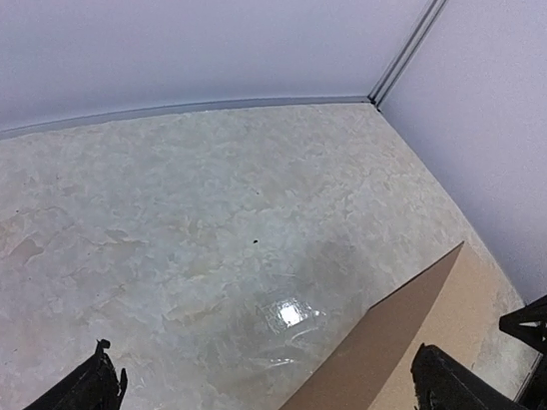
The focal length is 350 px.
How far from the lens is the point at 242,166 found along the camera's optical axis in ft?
1.76

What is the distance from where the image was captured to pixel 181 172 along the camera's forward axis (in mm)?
486

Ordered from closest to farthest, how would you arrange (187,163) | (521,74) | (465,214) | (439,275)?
(439,275) < (187,163) < (521,74) < (465,214)

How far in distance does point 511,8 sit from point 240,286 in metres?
0.76

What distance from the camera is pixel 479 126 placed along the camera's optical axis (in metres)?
0.69

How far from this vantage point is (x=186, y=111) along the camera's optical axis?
57.7 centimetres

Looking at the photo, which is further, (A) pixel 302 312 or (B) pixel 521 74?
(B) pixel 521 74

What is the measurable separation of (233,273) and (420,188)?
0.46 meters

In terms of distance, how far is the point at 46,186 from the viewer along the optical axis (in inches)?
15.30

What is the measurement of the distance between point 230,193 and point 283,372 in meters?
0.25

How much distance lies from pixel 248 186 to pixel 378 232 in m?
0.23

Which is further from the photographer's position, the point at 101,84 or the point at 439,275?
the point at 101,84

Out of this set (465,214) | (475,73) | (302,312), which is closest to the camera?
(302,312)

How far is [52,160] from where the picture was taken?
41.4cm

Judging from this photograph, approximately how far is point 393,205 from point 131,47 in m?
0.51

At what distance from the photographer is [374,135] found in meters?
0.75

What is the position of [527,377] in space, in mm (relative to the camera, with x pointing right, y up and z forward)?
(473, -320, 481)

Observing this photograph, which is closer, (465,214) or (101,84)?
(101,84)

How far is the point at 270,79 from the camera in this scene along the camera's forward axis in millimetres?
660

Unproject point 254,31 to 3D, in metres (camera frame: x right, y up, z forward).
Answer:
(-0.031, 0.292, 0.544)

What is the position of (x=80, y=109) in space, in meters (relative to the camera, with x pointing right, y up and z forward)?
(-0.305, 0.151, 0.487)

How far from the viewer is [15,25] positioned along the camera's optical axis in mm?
321

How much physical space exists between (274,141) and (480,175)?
488 mm
